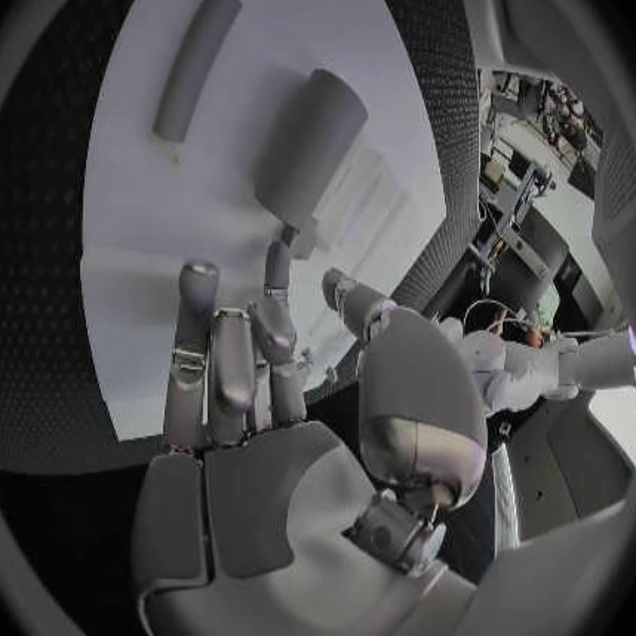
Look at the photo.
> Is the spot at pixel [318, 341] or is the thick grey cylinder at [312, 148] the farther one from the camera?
spot at pixel [318, 341]
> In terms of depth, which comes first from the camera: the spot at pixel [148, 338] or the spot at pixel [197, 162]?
spot at pixel [197, 162]
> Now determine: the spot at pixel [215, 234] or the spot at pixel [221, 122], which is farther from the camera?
spot at pixel [215, 234]
